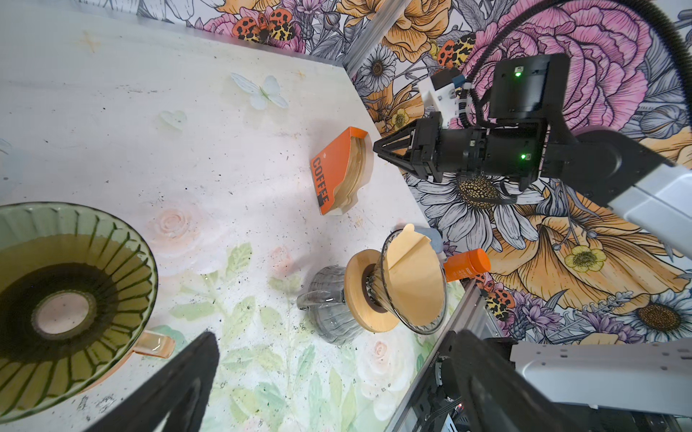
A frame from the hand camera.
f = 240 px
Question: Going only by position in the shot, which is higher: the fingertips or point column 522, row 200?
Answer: Point column 522, row 200.

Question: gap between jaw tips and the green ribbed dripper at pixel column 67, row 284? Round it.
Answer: About 21 cm.

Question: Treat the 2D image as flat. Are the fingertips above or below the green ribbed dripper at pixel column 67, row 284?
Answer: Below.

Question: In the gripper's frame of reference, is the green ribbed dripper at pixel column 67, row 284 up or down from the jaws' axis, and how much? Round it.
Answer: Down 4 cm.

